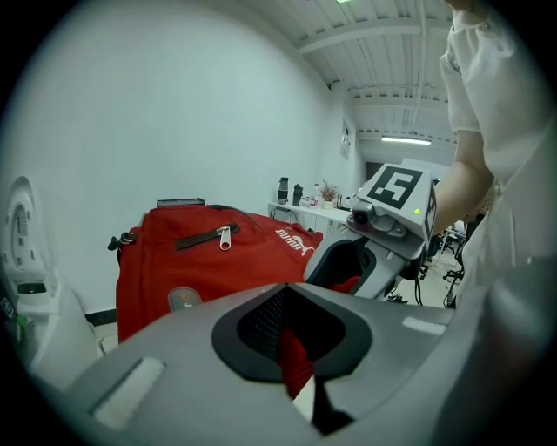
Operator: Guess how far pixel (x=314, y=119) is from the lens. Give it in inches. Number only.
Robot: 57.3
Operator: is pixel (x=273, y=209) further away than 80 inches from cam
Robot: No.
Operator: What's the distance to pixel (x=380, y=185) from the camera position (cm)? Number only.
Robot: 13.9
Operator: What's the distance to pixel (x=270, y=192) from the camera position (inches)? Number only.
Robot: 48.1
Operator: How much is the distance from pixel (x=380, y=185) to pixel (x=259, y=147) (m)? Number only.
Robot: 1.074
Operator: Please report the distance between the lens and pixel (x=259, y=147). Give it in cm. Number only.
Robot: 99.9
